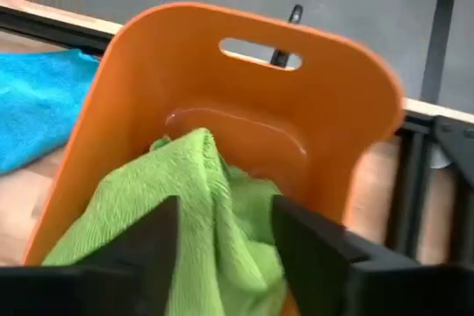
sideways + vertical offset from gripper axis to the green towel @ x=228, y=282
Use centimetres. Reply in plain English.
To line the gripper up with the green towel @ x=228, y=282 in its own frame, it should move 0.4 cm to the right and 6.6 cm down.
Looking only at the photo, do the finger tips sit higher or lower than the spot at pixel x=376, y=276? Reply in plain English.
The finger tips are higher in the photo.
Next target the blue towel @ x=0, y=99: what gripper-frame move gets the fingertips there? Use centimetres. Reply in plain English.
The move that takes the tool tip to the blue towel @ x=0, y=99, in its own frame, is 21.9 cm to the left, 1.1 cm up and 19.8 cm forward.
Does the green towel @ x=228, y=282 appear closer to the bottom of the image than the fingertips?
Yes.
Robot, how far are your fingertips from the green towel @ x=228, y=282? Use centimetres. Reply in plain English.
Right now, the green towel @ x=228, y=282 is 7.3 cm from the gripper tips.
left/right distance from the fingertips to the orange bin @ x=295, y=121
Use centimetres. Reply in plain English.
Compared with the fingertips, the orange bin @ x=295, y=121 sits off to the side by 7.7 cm to the right.
